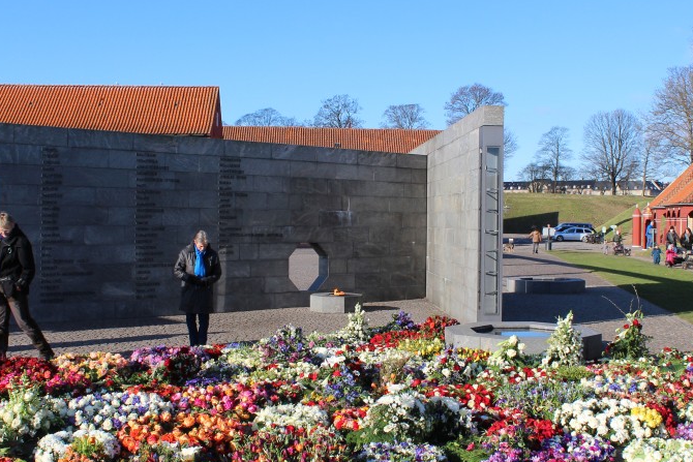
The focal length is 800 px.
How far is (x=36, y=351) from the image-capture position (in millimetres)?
11112

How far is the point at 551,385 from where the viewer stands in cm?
836

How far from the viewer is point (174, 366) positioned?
28.5 ft

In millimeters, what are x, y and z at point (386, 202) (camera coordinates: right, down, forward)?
(939, -680, 18810)

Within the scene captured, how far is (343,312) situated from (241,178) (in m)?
3.43

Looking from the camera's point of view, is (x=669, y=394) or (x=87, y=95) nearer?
(x=669, y=394)

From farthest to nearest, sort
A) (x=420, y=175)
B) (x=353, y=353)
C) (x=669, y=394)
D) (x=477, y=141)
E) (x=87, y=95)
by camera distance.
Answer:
(x=87, y=95) → (x=420, y=175) → (x=477, y=141) → (x=353, y=353) → (x=669, y=394)

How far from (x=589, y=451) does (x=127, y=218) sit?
10.5 m

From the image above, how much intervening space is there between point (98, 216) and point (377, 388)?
8147 millimetres

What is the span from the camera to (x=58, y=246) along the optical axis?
14.3 m

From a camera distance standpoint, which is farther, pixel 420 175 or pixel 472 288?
pixel 420 175

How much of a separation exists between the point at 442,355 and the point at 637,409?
9.07ft

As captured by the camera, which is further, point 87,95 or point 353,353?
point 87,95

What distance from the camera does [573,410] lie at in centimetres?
750

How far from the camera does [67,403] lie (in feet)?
24.2

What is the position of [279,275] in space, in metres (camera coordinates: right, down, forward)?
(-1.41, 0.94, 17.01)

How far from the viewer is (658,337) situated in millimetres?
13214

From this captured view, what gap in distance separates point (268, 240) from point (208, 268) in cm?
571

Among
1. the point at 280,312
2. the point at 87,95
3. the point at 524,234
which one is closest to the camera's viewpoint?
the point at 280,312

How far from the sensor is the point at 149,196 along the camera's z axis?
15224mm

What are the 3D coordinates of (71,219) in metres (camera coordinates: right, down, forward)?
(-4.88, -0.20, 14.39)

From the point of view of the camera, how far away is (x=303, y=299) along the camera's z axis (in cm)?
1736

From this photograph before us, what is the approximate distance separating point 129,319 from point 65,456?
8866mm
